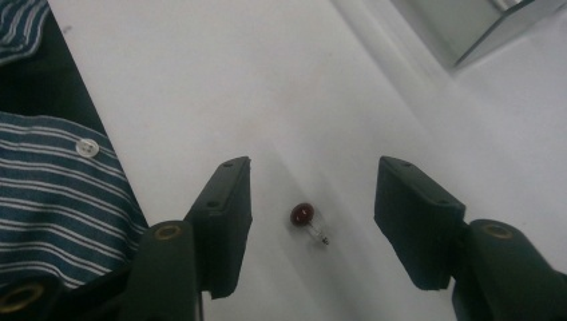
<question>depth from camera for the surface at (420, 50)
Answer in centimeters. A rough figure will do. Leave out the unit.</question>
<answer>15</answer>
<question>please estimate depth for the tiny red-headed bulb
Answer in centimeters. A rough figure will do. Leave out the unit.</question>
<answer>12</answer>
<question>what depth is the white table at (201, 80) at
Answer in centimeters. A rough figure will do. Leave out the unit.</question>
<answer>15</answer>
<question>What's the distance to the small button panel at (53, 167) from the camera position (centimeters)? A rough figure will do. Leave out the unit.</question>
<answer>No small button panel in this image</answer>
